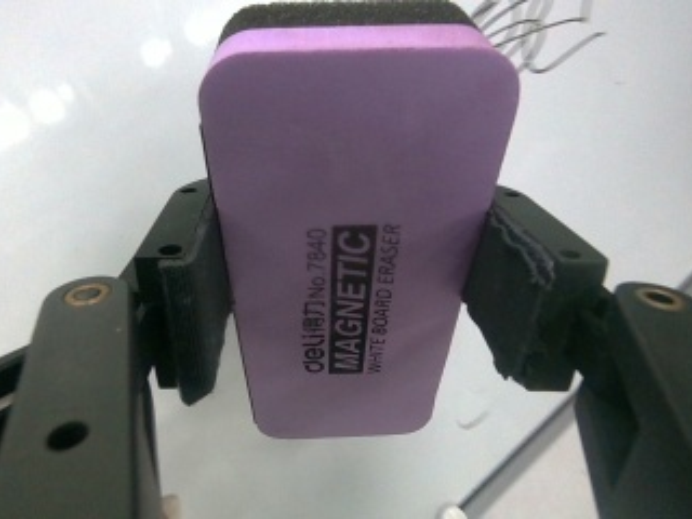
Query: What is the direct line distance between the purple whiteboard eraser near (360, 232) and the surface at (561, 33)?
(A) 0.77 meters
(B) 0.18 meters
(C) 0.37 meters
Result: B
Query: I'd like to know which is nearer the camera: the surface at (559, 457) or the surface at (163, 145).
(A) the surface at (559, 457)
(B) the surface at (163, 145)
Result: B
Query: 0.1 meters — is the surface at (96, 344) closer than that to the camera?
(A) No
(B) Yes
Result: B
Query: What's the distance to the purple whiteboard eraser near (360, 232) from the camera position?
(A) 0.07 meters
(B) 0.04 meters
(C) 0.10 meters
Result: C
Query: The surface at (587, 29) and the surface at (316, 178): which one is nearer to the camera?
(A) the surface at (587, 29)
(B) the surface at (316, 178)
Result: B
